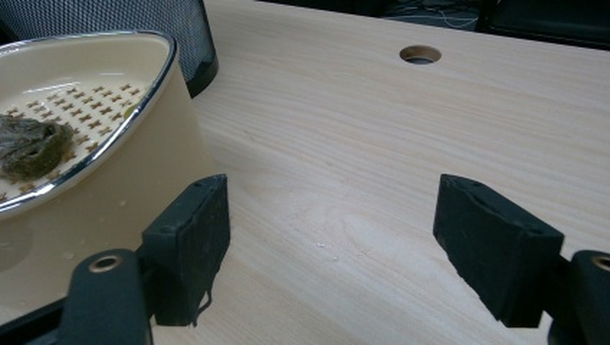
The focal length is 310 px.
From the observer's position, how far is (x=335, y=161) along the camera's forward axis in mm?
275

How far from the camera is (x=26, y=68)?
0.193 m

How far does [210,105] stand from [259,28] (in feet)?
0.686

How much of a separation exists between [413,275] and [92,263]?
0.604ft

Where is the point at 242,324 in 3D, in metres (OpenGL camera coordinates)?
(-0.038, -0.093, -0.190)

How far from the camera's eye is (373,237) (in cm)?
22.1

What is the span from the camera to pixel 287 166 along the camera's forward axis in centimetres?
27.8

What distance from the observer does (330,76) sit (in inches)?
14.65

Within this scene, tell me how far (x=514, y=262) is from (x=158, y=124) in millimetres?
139

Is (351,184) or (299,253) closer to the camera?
(299,253)

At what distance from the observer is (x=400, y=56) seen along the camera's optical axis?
0.400 metres

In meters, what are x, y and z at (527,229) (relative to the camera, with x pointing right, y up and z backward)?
(0.047, -0.012, -0.065)

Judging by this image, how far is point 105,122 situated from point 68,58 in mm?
67

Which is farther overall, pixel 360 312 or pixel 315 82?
pixel 315 82

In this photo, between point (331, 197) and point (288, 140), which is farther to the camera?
point (288, 140)

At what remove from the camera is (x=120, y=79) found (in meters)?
0.198

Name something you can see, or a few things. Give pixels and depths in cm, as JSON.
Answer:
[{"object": "bowl", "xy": [92, 157], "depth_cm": 10.7}]

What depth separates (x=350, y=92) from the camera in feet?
1.131
